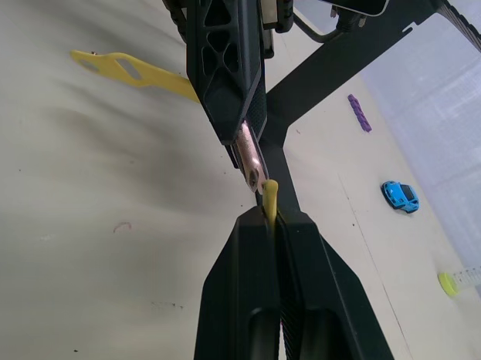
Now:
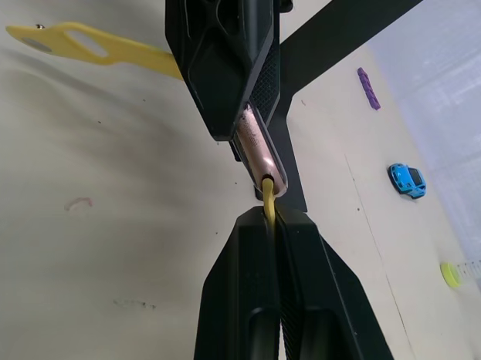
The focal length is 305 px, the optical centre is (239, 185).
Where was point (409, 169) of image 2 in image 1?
[401, 186]
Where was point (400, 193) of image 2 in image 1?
[394, 208]
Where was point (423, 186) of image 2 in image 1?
[416, 201]
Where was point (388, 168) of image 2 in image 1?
[381, 185]
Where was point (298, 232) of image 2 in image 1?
on the gripper
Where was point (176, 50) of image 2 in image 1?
moved
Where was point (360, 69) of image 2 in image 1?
[350, 96]
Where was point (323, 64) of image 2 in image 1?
[311, 100]
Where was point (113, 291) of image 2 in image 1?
[150, 293]
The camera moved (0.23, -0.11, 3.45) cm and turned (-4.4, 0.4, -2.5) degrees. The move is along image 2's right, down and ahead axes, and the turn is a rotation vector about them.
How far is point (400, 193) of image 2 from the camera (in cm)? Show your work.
In image 1: (394, 208)
Lens distortion: small
Without the rotation = (394, 208) rotated by (4.4, -0.4, 2.5) degrees = (390, 191)
Parallax in x = 390 - 400 = -10 px
Pixels from centre = 390 - 239 = 151 px
Depth = (focal length * move right - pixels from centre * move ahead) / parallax = (305 * 0.23 - 151 * 3.45) / (-10) = (70.15 - 520.95) / (-10) = -450.8 / (-10) = 45.1 cm
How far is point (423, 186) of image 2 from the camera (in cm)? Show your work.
In image 1: (416, 201)
Lens distortion: small
Without the rotation = (416, 201) rotated by (4.4, -0.4, 2.5) degrees = (412, 185)
Parallax in x = 412 - 423 = -11 px
Pixels from centre = 412 - 239 = 173 px
Depth = (focal length * move right - pixels from centre * move ahead) / parallax = (305 * 0.23 - 173 * 3.45) / (-11) = (70.15 - 596.85) / (-11) = -526.7 / (-11) = 47.9 cm
